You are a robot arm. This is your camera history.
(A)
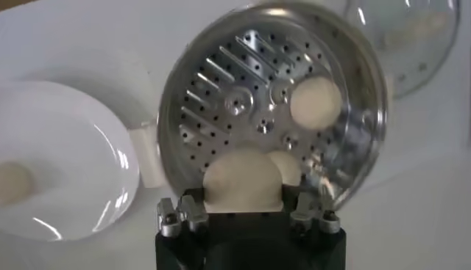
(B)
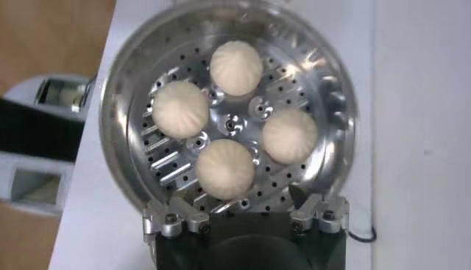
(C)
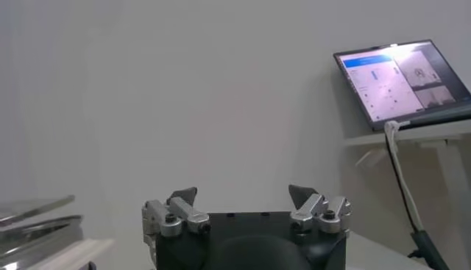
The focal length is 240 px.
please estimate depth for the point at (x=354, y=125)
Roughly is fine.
It's roughly 28 in from the lens.
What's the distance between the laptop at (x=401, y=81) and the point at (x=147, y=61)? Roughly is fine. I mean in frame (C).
The distance is about 27 in.
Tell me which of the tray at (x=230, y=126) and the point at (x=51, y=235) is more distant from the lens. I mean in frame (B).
The point at (x=51, y=235), by depth.
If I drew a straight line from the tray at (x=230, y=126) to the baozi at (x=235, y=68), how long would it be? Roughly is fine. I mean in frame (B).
Roughly 3 in.
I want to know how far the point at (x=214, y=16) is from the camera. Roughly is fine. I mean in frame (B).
About 13 in.
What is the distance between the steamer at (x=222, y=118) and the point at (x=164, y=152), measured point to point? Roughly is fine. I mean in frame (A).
Just about 4 in.
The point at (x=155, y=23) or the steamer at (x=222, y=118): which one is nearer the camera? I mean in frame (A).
The steamer at (x=222, y=118) is closer.
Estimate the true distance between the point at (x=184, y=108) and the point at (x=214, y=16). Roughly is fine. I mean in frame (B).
Looks like 5 in.
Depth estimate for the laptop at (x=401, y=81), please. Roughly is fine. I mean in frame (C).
Around 26 in.
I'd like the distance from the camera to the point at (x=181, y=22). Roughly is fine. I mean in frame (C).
Its depth is about 25 in.
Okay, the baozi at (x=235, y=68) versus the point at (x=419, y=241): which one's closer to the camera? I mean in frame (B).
Should be the baozi at (x=235, y=68).
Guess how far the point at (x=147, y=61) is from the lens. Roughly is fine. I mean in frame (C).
25 in, roughly.
